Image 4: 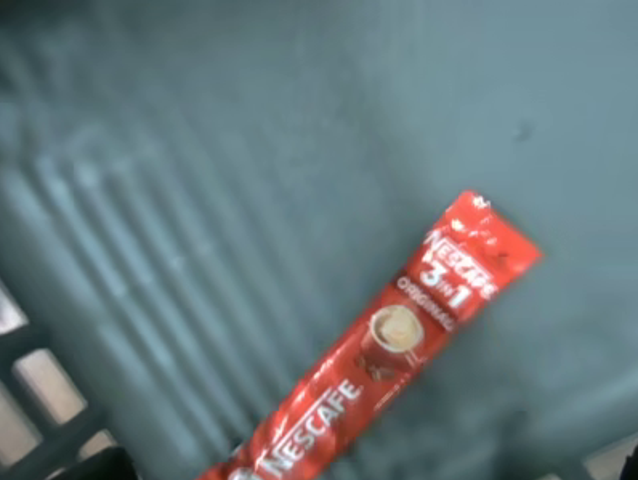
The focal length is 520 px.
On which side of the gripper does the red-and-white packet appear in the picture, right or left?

Right.

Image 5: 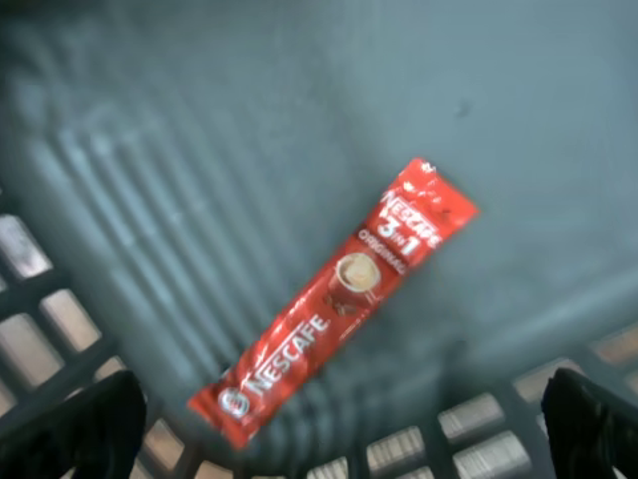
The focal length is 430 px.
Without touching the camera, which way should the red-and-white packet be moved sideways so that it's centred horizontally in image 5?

Left.

